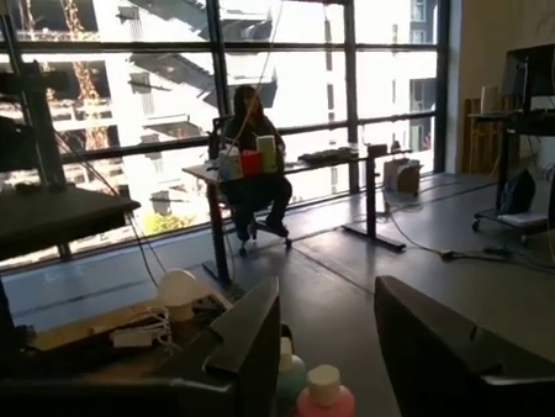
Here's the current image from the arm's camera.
The bottle at (x=326, y=402) — how far ahead of the fingertips along the approach axis?
=> Approximately 155 mm
What is the fingertip distance to the white cap at (x=326, y=375)?
=> Approximately 245 mm
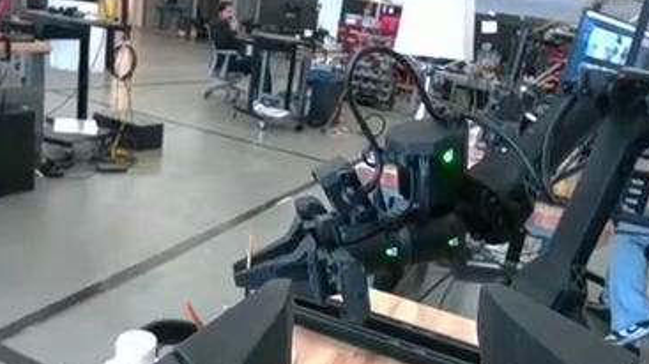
The white cap at (x=135, y=345) — how far ahead of the fingertips along the approach axis?
=> Approximately 264 mm
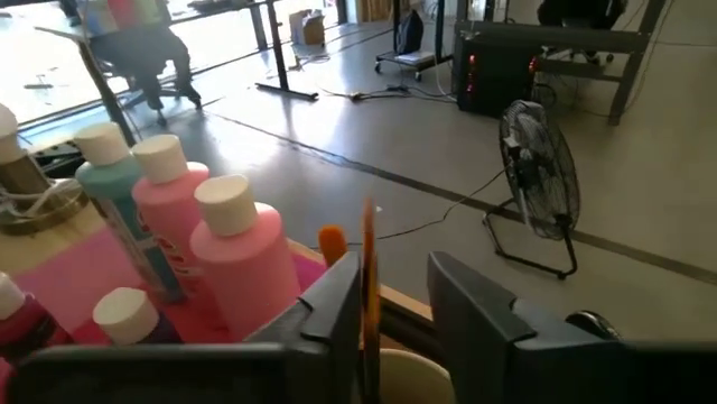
The dark red bottle at (x=30, y=330) — how far ahead of the fingertips along the approach axis?
=> Approximately 99 mm
